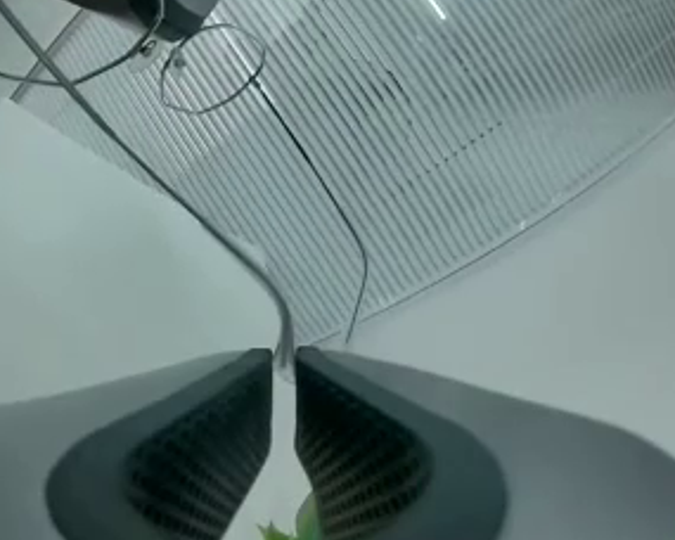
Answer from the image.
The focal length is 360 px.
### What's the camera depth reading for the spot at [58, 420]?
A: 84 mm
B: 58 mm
B

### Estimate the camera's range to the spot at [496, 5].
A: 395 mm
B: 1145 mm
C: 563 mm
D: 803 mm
C

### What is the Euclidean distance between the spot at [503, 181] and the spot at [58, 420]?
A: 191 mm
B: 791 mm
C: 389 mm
B

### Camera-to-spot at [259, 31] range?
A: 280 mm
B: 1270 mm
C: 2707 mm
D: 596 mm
D

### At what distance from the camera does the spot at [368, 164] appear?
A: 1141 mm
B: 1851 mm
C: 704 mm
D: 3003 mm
C

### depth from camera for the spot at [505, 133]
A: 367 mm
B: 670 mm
B

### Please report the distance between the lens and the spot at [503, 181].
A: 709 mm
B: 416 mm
A

